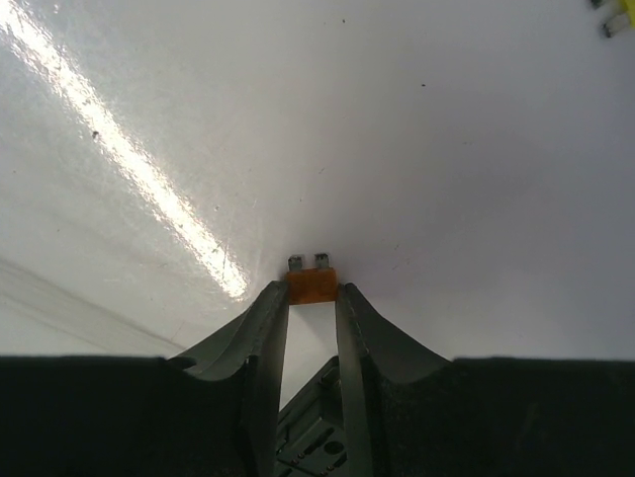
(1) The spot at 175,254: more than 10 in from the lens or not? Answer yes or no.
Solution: No.
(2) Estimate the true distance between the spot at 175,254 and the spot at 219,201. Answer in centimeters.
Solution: Around 2.8 cm.
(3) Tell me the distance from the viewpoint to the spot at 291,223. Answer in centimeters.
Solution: Around 14.0 cm.
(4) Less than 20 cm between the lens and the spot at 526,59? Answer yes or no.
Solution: Yes.
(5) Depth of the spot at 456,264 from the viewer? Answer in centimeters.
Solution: Around 14.8 cm.
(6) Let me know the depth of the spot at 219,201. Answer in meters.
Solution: Around 0.136 m.
